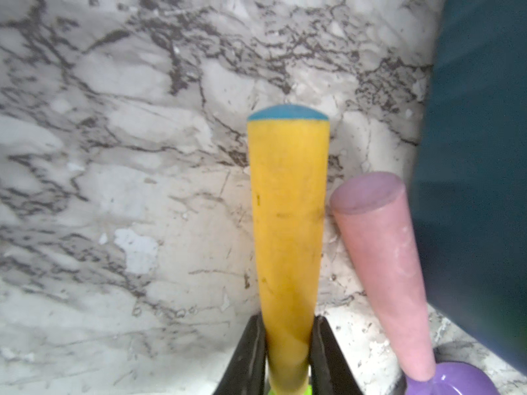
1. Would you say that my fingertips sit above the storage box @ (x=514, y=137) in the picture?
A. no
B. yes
A
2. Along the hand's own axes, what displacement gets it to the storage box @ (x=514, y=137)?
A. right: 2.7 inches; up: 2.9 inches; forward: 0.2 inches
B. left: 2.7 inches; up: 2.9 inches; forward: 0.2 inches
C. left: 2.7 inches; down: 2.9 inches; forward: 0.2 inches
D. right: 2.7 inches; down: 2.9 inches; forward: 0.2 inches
A
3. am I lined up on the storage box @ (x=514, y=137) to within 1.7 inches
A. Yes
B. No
B
